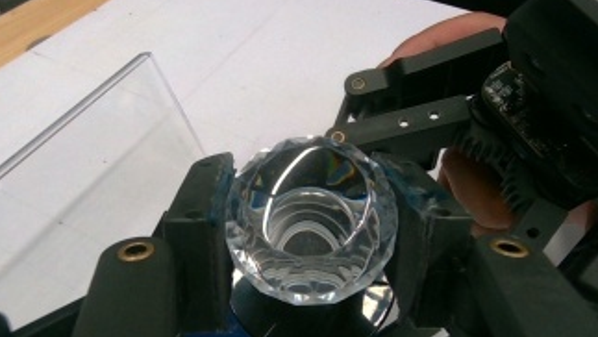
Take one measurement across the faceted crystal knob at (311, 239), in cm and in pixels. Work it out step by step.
True span ~ 4.0 cm
Endpoints: (311, 139), (311, 304)
Apparent span = 304 - 139 = 165 px
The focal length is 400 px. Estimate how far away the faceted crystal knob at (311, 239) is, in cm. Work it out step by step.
Depth = focal length * true span / apparent span = 400 * 4.0 / 165 = 9.7 cm
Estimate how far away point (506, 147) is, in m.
0.137
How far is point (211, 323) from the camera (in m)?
0.087
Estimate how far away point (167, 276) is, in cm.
7.1
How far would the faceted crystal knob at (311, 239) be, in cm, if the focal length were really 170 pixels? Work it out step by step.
Depth = focal length * true span / apparent span = 170 * 4.0 / 165 = 4.1 cm
